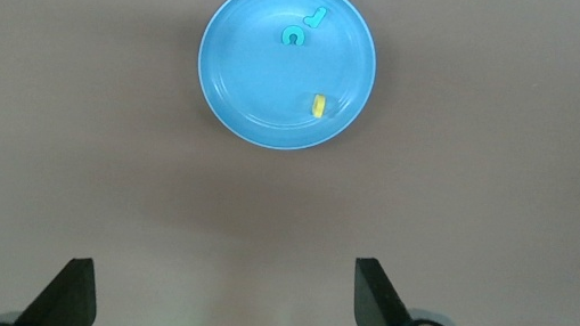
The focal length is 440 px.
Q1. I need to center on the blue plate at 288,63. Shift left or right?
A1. right

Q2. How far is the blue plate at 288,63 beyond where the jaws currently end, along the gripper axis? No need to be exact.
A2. approximately 35 centimeters

